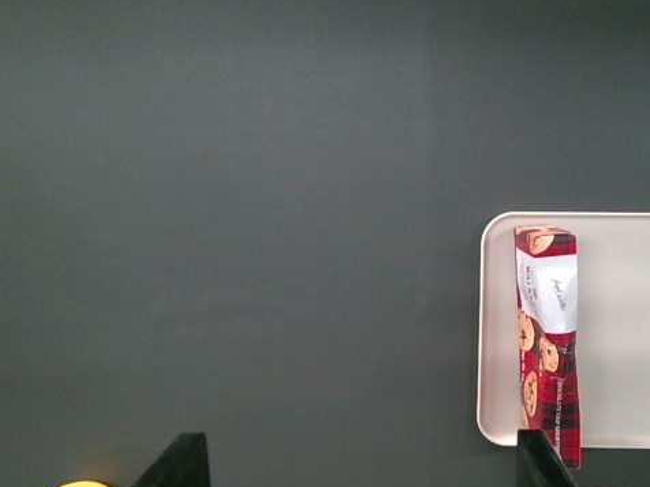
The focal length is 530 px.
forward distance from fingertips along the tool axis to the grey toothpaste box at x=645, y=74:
not found
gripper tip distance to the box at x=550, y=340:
366 millimeters
